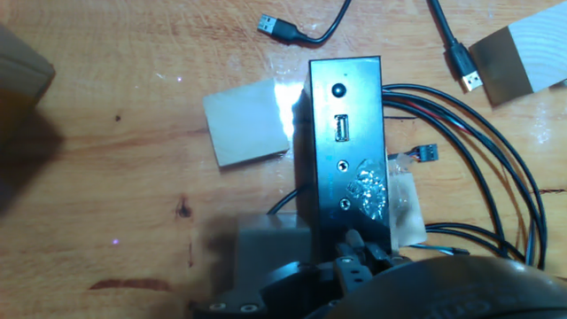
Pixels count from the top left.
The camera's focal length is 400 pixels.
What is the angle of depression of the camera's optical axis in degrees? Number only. 88
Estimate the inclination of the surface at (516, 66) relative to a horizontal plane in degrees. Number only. 87
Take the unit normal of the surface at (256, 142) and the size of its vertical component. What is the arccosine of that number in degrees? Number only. 1
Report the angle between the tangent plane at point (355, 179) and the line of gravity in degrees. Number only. 87
